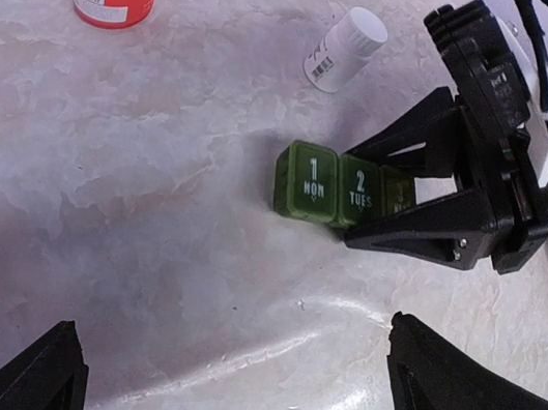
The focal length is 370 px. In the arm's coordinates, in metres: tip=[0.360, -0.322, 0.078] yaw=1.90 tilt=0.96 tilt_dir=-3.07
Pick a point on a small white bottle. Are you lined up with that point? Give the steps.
Small white bottle: at (344, 48)
Where the gripper would land if it went straight down: (182, 338)
Gap right in the image ≈ 0.084 m
Gap up in the image ≈ 0.158 m
Image right, in the arm's axes = (cos(yaw), sin(yaw)) = (cos(1.90), sin(1.90)) = (-0.323, 0.946)
Image up, in the arm's axes = (-sin(yaw), cos(yaw)) = (-0.946, -0.323)
Move = gap right * image right + gap up * image up = 0.084 * (-0.323, 0.946) + 0.158 * (-0.946, -0.323) = (-0.177, 0.028) m
Target = tip + move = (0.360, -0.322) + (-0.177, 0.028) = (0.183, -0.294) m
Length of the move = sqrt((-0.177)^2 + 0.028^2) = 0.179 m
Lined up (within 0.02 m)? 0.179 >= 0.02, so no
